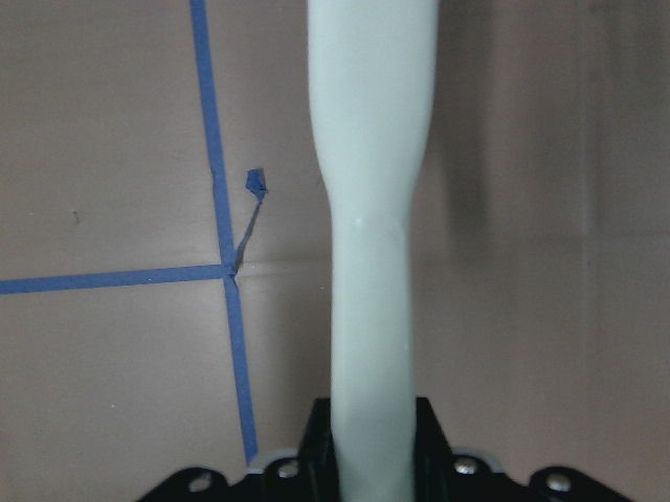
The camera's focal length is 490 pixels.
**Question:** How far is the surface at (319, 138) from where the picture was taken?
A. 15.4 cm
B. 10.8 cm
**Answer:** A

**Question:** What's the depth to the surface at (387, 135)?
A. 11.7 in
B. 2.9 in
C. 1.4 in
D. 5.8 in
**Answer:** D

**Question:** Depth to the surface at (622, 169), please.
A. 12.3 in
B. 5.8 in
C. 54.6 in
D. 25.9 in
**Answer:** A

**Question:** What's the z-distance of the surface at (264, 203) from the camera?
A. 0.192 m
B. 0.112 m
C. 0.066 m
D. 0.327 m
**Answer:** D

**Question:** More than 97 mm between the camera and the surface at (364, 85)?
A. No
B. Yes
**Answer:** B

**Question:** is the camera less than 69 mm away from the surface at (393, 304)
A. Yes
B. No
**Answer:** B

